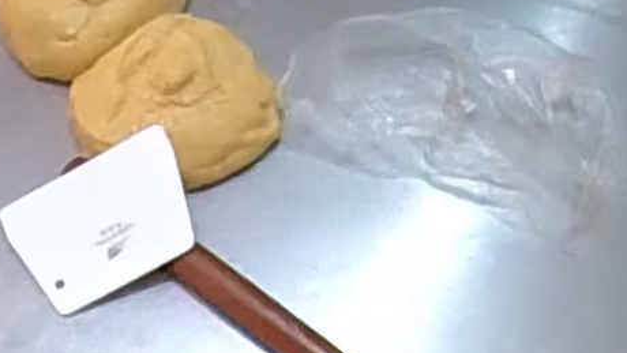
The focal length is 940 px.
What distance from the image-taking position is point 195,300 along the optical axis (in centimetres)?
62.8

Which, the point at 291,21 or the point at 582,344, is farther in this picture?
the point at 291,21

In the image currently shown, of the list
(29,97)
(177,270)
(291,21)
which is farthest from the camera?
(291,21)

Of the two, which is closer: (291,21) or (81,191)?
(81,191)

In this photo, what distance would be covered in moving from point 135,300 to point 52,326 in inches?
2.34

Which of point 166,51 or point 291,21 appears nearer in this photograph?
point 166,51

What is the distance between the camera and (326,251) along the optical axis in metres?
0.67

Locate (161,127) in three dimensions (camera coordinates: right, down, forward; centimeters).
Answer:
(-10.5, -3.4, 64.5)

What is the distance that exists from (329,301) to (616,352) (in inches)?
7.48

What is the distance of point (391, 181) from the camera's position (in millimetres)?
690

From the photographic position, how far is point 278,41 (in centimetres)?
78.4

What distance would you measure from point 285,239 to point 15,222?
0.632ft

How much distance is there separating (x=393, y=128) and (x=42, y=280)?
272 mm

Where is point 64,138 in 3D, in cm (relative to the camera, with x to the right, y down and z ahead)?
(-18.1, -2.8, 66.8)

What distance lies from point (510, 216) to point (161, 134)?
0.26m

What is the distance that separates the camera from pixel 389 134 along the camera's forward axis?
0.69m

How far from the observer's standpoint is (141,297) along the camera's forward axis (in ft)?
2.06

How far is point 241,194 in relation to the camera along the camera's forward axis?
27.15 inches

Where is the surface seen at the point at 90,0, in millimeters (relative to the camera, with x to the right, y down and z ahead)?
(-169, -134, 698)

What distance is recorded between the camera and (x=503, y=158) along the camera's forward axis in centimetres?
69.3

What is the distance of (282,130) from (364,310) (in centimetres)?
14.5

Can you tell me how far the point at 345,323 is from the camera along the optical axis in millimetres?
646

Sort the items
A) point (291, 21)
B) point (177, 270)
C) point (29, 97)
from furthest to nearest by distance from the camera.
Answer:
point (291, 21), point (29, 97), point (177, 270)
